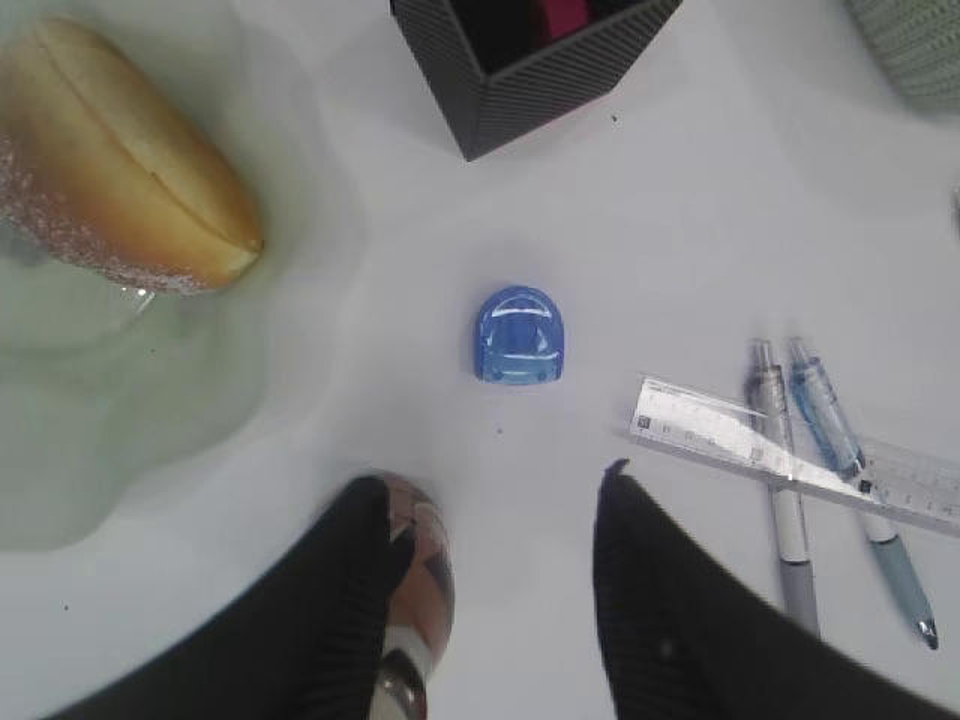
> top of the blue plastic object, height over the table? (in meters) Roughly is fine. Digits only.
0.02
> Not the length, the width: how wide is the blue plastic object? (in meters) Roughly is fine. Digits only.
0.03
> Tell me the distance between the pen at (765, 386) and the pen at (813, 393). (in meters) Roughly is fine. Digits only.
0.02
